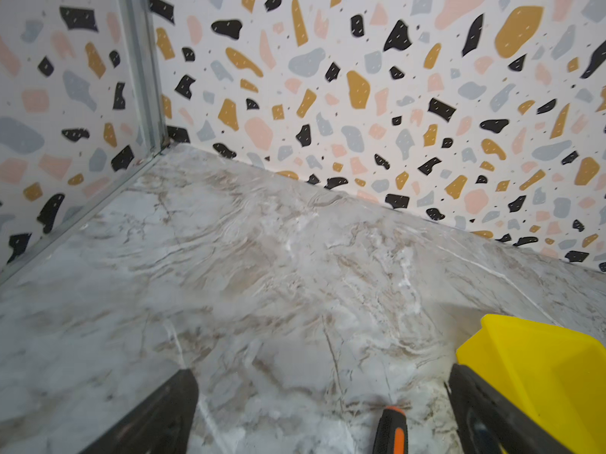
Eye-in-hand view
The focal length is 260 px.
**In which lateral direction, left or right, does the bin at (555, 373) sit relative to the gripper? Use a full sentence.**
Relative to the gripper, the bin at (555, 373) is on the right.

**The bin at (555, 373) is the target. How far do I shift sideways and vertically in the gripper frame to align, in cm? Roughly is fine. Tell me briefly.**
Go 33 centimeters to the right and 23 centimeters down.

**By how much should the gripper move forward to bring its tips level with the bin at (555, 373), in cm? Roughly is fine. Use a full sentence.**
The bin at (555, 373) lies ahead of the gripper tips, along the gripper axis, by 17 centimeters.

